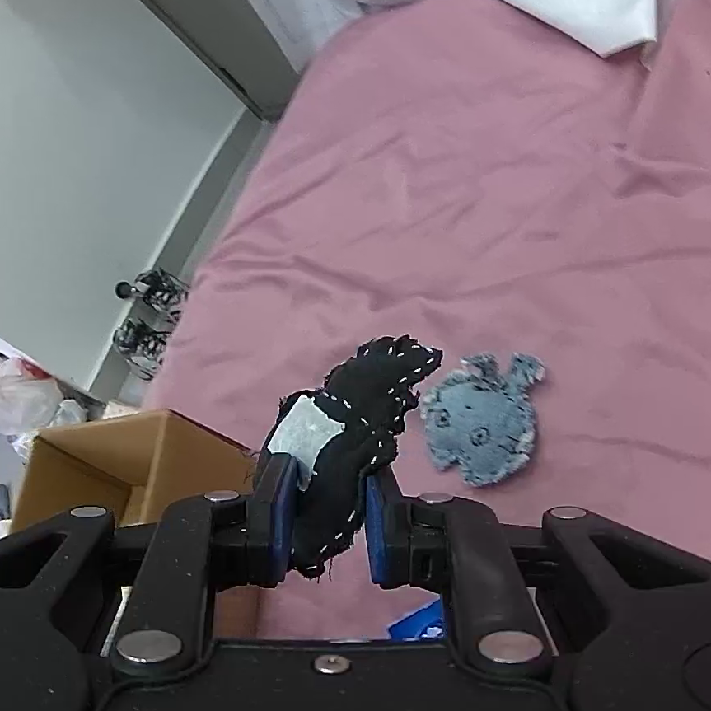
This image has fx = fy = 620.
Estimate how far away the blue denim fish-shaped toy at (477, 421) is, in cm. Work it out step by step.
Physical span ≈ 6.3 cm
Edges: (469, 484), (486, 354)
Span in pixels = √((486 - 469)² + (484 - 354)²) = 131 px
Distance from the camera = focal length × physical span / span in pixels = 620 × 6.3 / 131 = 29.8 cm
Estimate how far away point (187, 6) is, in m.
1.408
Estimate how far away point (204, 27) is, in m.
1.471
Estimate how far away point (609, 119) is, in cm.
34.4
